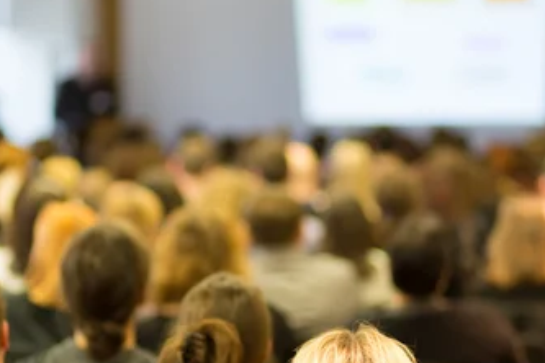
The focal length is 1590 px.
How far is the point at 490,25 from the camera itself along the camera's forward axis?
17102 millimetres

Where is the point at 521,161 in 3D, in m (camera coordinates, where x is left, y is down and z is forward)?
(-1.62, -0.13, 10.44)

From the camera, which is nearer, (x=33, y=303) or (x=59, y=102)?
(x=33, y=303)

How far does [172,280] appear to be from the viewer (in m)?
5.75

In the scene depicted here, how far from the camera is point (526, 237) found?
6792 mm

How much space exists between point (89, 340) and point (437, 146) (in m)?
7.99

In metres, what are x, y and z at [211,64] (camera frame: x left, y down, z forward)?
(0.69, -1.34, 18.27)

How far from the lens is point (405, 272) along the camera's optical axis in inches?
226

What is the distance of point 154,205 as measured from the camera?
7329 millimetres

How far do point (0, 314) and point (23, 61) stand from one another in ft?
43.5

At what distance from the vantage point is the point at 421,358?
5.55 metres

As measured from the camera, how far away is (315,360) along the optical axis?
2.87m

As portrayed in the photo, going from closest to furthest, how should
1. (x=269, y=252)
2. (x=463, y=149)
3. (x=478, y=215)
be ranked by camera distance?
(x=269, y=252)
(x=478, y=215)
(x=463, y=149)

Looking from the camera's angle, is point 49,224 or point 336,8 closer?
point 49,224

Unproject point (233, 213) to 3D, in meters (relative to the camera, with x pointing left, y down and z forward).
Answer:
(0.21, 0.17, 8.36)

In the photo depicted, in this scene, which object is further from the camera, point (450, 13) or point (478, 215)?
point (450, 13)

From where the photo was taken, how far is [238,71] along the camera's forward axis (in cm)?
1823

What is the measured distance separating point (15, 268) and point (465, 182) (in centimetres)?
360

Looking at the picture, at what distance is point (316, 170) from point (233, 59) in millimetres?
6236

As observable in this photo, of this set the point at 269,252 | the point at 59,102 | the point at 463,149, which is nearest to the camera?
the point at 269,252

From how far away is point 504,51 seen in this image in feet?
56.2

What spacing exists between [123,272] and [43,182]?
8.80ft

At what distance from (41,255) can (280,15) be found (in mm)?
12483
